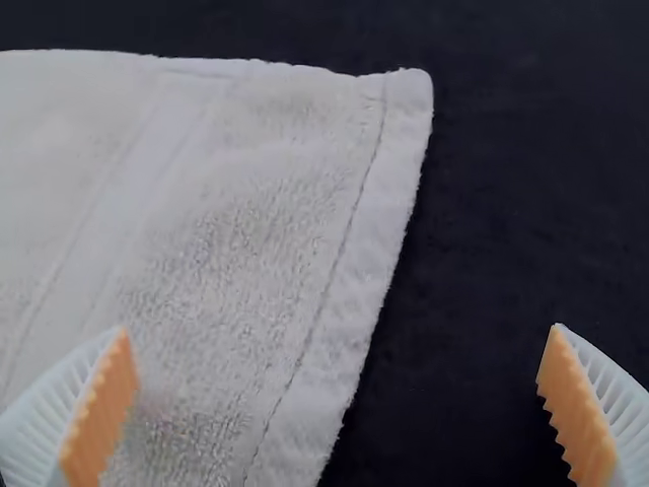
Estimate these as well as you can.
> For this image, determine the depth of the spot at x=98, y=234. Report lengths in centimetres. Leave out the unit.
15.0
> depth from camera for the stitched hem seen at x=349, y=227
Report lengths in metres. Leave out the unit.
0.144
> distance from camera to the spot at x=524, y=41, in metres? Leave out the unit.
0.178
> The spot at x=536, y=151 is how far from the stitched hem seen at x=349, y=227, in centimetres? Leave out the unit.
6.1
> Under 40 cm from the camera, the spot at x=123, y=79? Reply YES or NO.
YES
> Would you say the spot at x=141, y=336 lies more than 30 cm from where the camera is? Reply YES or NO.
NO
